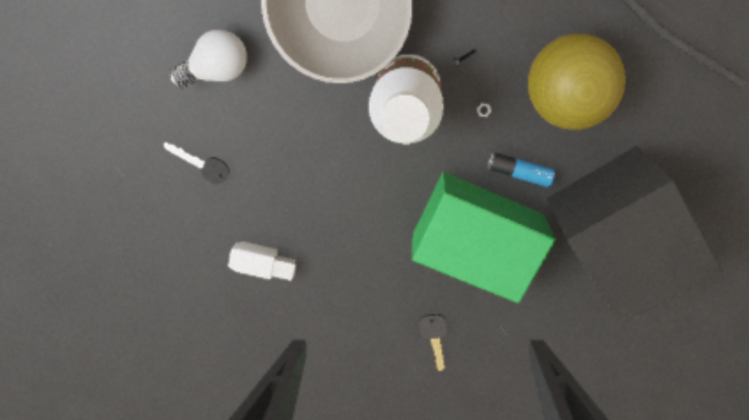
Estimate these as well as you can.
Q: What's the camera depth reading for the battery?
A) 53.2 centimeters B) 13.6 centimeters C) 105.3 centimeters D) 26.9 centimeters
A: A
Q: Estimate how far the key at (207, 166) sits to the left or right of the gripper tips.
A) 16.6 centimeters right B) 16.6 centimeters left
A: B
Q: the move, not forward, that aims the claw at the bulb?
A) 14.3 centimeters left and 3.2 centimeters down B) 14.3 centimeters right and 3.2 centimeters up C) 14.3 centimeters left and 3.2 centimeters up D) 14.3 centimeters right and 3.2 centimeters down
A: C
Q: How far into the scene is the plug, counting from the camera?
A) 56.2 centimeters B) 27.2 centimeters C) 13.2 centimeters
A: A
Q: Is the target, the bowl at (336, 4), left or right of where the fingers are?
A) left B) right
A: A
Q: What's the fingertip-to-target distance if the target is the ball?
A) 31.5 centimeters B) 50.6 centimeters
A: A
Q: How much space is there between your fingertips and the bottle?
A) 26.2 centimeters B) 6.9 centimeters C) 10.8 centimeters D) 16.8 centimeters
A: A
